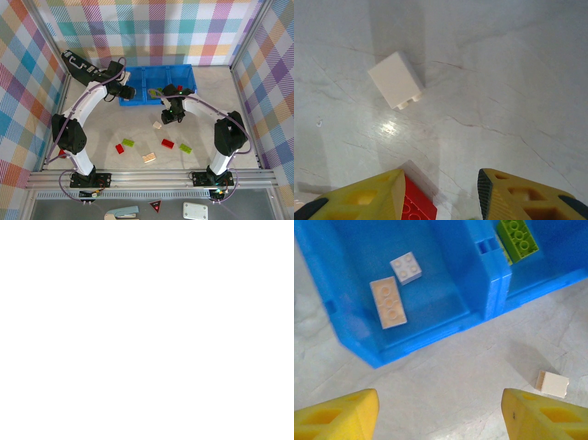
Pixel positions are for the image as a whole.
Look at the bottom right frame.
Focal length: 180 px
Query: Depth reading at the green brick located at x=518, y=237? A rough figure will do.
Result: 0.26 metres
Query: Of the two, the spot at pixel x=563, y=358 and the spot at pixel x=327, y=231, which is closest to the camera?
Result: the spot at pixel x=327, y=231
Query: From the camera, how far is the spot at pixel x=472, y=376? A rough figure will do.
Result: 0.27 metres
